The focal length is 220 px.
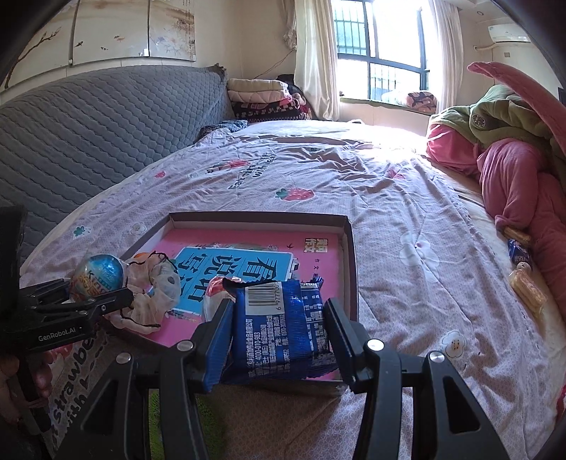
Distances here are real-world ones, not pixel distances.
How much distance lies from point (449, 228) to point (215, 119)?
5.182 feet

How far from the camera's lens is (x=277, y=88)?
4.811 feet

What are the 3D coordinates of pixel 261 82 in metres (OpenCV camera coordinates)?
(-0.163, -1.388, 1.441)

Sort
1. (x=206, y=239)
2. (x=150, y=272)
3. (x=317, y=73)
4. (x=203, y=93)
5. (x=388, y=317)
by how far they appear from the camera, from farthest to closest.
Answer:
(x=317, y=73)
(x=203, y=93)
(x=206, y=239)
(x=150, y=272)
(x=388, y=317)

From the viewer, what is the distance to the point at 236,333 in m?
0.100

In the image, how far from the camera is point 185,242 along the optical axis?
31.9 cm

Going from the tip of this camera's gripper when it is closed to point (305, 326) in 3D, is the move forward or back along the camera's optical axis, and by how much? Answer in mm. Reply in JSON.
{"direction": "back", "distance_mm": 26}

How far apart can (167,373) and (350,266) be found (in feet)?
0.670

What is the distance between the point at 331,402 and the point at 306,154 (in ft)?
2.055

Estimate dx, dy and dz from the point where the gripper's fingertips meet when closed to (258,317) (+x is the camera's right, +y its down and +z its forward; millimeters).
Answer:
(-13, -1, -23)

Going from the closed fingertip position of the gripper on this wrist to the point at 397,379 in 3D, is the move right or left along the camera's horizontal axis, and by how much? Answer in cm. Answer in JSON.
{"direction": "right", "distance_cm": 3.6}

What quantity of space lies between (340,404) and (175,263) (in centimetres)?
26.4

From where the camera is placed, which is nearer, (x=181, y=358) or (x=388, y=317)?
(x=181, y=358)

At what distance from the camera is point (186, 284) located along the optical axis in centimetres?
24.2

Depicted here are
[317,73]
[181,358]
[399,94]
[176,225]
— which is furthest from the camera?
[399,94]

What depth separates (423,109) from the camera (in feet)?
6.117

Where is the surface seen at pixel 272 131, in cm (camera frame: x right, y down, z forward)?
(-4.6, -62.6, 105.7)

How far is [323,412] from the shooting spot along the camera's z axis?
12.6cm

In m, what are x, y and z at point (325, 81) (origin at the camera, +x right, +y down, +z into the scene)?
(0.500, -1.870, 1.890)

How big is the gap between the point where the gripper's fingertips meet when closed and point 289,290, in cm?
1.8

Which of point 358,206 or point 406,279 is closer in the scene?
point 406,279

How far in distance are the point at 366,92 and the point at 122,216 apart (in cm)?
347.1

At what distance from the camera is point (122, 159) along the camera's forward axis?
2.238 ft

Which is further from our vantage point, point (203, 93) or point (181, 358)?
point (203, 93)

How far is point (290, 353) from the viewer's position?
0.303 feet

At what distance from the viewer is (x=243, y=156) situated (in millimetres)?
637

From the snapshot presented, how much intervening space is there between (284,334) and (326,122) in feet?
5.142
